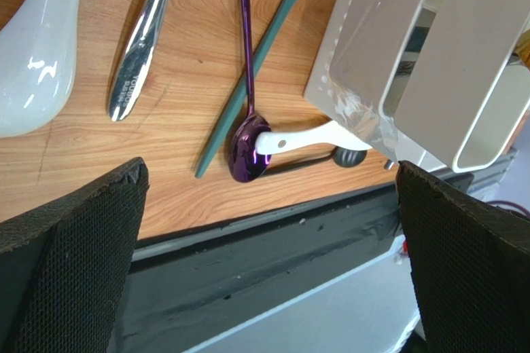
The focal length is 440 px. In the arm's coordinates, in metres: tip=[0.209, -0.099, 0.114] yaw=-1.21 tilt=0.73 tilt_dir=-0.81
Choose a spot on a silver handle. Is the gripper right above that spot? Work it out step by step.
Silver handle: pixel (134, 62)
Where the gripper would land: (135, 53)
Error right in the image ≈ -0.002 m
Error up in the image ≈ -0.005 m
Image right, in the arm's axes = (cos(yaw), sin(yaw)) = (cos(-1.21), sin(-1.21)) = (0.353, -0.936)
Image up, in the arm's axes = (-sin(yaw), cos(yaw)) = (0.936, 0.353)
Move = error right × image right + error up × image up = -0.002 × (0.353, -0.936) + (-0.005) × (0.936, 0.353) = (-0.005, 0.000) m
Goal = tip + move = (0.209, -0.099) + (-0.005, 0.000) = (0.204, -0.099) m
Length of the move = √((-0.005)² + 0.000²) = 0.005 m
Lined up (within 0.02 m)? 0.005 < 0.02, so yes
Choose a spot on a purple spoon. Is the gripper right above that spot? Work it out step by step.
Purple spoon: pixel (246, 162)
Where the gripper would land: (135, 53)
Error right in the image ≈ 0.062 m
Error up in the image ≈ -0.102 m
Image right, in the arm's axes = (cos(yaw), sin(yaw)) = (cos(-1.21), sin(-1.21)) = (0.353, -0.936)
Image up, in the arm's axes = (-sin(yaw), cos(yaw)) = (0.936, 0.353)
Move = error right × image right + error up × image up = 0.062 × (0.353, -0.936) + (-0.102) × (0.936, 0.353) = (-0.074, -0.094) m
Goal = tip + move = (0.209, -0.099) + (-0.074, -0.094) = (0.135, -0.193) m
Length of the move = √((-0.074)² + (-0.094)²) = 0.120 m
Lined up (within 0.02 m)? 0.120 ≥ 0.02, so no
